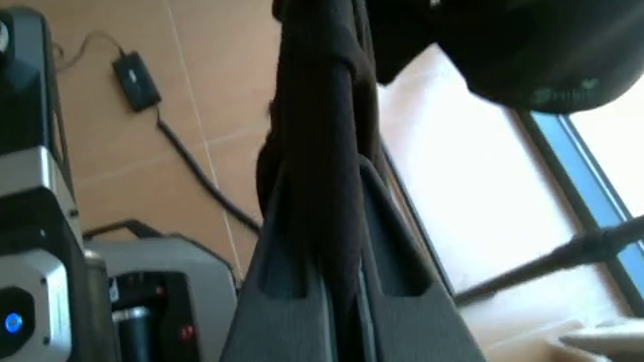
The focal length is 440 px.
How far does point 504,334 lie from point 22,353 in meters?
1.103

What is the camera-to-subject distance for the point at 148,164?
52.76 inches

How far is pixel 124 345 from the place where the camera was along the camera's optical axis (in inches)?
36.76

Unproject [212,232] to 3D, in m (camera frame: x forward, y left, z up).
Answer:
(1.262, 0.326, -0.152)

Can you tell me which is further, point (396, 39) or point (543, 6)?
point (396, 39)

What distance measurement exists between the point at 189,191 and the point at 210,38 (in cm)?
57.7

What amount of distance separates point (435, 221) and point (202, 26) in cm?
104.6

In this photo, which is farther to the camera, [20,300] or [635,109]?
[635,109]

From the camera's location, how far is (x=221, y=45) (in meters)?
1.499

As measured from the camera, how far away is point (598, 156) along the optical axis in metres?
1.290

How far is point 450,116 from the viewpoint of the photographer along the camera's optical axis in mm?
1364

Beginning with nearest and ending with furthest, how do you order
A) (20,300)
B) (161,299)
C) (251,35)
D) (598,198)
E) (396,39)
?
(20,300) < (396,39) < (161,299) < (598,198) < (251,35)

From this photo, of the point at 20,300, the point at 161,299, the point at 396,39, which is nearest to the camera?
the point at 20,300

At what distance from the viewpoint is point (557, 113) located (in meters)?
0.680

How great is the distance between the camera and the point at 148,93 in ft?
4.550

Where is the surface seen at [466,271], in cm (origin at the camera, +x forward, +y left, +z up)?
(120.1, -39.2, -24.6)

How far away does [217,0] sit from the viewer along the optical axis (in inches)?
61.85

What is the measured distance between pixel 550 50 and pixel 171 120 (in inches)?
45.17

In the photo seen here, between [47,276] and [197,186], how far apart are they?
0.890 metres

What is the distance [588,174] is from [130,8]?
1623 mm

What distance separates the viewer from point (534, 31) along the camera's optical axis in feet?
1.751

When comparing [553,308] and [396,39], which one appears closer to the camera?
[396,39]

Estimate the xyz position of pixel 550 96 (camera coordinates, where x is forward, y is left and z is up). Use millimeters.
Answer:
(644, -328, 123)
